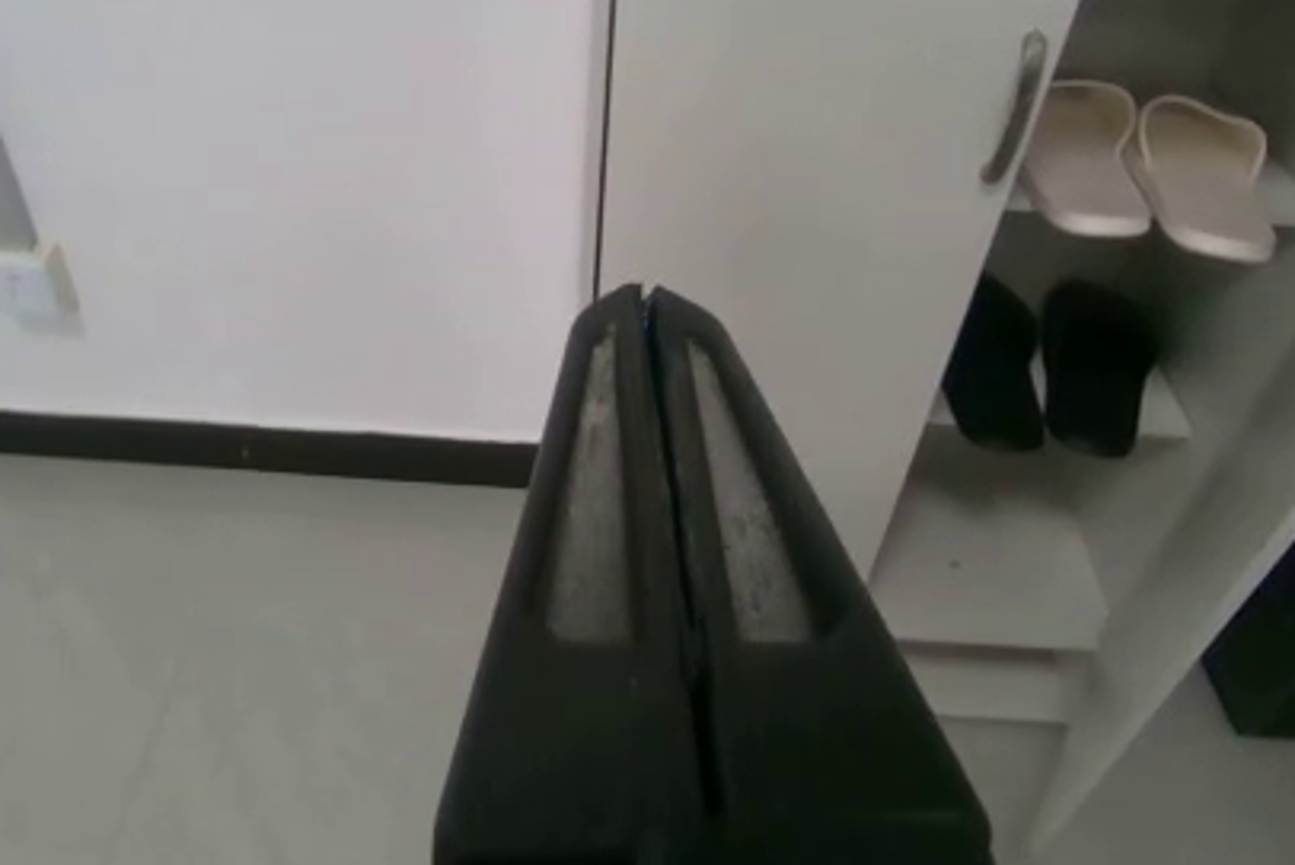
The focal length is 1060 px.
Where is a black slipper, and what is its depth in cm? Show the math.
Location: (1098, 343)
Edges: (1047, 368), (1149, 368)
Size in pixels = 1149 - 1047 = 102 px
Actual size ≈ 8.4 cm
Depth = focal length * actual size / size in pixels = 1060 * 8.4 / 102 = 87.3 cm
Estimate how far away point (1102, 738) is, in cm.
98.2
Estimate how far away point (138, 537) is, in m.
1.172
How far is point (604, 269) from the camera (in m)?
0.663
